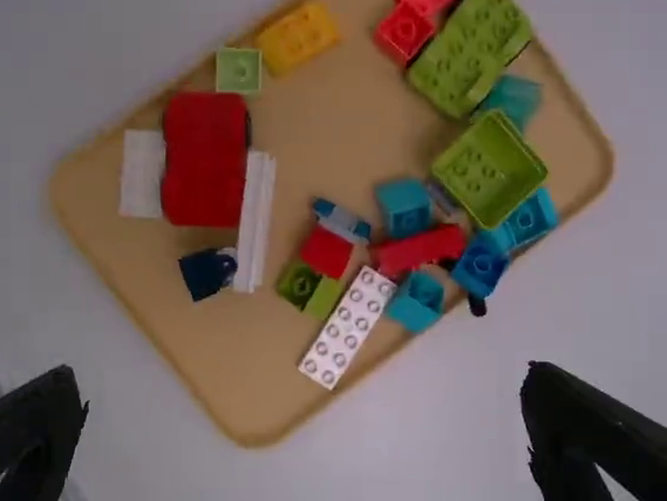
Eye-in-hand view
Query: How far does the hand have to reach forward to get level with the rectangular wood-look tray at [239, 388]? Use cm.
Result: 19.4
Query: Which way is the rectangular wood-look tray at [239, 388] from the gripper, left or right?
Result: left
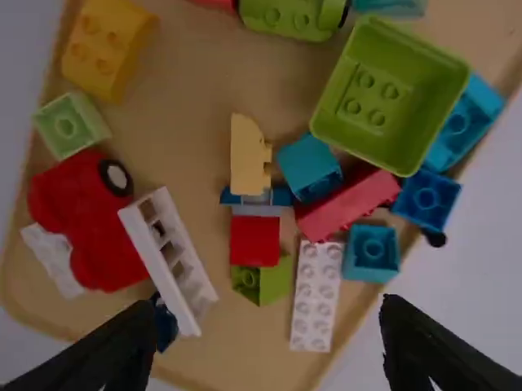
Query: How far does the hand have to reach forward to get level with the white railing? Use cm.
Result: 10.1
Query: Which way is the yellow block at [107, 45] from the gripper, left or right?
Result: left
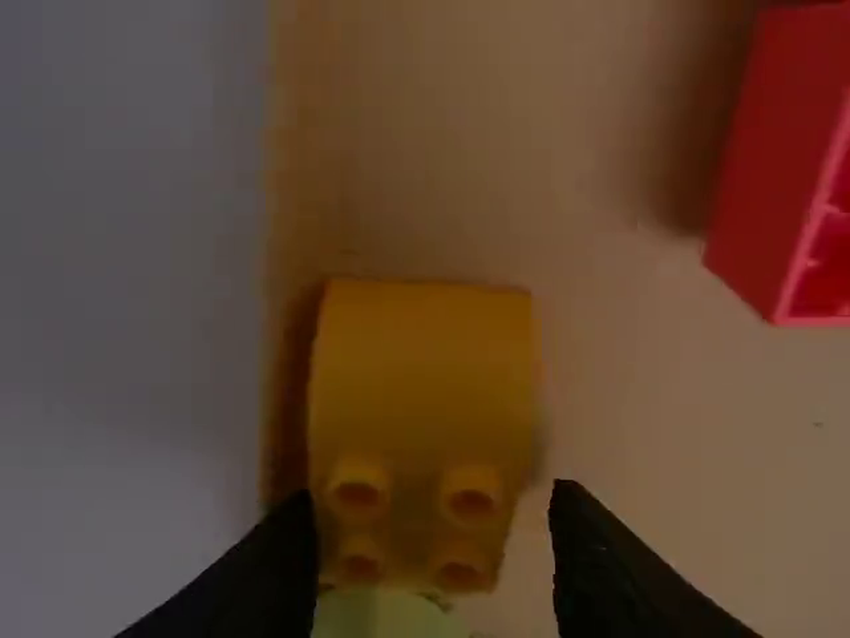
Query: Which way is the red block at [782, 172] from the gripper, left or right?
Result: right
